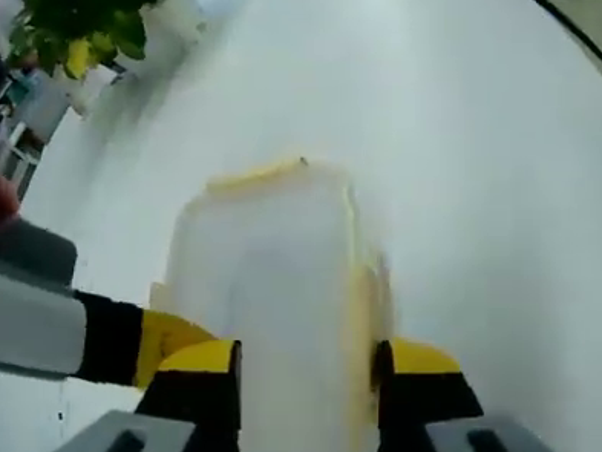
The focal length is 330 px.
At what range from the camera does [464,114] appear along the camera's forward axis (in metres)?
0.208

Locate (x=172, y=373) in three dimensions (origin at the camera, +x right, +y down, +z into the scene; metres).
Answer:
(-0.040, 0.046, 0.088)

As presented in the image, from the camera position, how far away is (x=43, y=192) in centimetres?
62.2

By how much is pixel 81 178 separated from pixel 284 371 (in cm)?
52.3

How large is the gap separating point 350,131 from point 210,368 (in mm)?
213

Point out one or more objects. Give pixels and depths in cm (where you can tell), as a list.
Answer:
- potted plant (95, 5): 31.5 cm
- white table (498, 152): 18.5 cm
- yellow latch (258, 180): 27.4 cm
- clear plastic container (267, 319)

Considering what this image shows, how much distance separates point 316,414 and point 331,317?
63 millimetres

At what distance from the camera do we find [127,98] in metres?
0.549

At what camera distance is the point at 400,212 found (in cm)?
20.3

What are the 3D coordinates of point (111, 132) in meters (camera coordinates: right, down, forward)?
(-0.356, -0.164, 0.509)

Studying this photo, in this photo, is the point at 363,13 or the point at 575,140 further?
the point at 363,13

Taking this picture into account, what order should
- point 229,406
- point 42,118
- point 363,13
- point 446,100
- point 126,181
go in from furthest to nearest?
point 42,118 → point 126,181 → point 363,13 → point 446,100 → point 229,406

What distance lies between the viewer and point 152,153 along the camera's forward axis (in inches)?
15.25

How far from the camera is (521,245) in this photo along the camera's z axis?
0.157 m

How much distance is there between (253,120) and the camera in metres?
0.314

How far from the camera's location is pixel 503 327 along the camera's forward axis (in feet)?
0.478

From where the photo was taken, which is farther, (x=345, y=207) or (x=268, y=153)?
(x=268, y=153)

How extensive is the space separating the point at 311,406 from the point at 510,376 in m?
0.116
